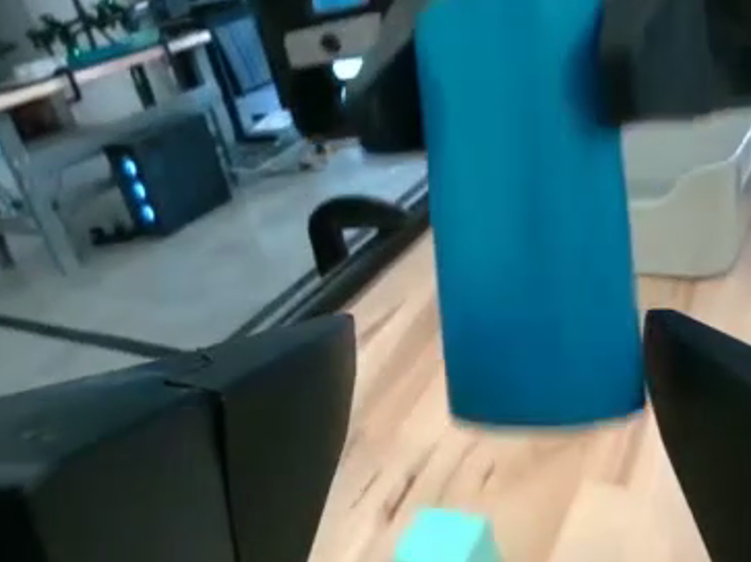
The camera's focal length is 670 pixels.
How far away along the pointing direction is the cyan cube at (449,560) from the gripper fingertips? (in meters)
About 0.099 meters

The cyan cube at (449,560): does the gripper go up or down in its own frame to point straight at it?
Down

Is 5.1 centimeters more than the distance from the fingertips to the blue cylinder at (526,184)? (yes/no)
Yes

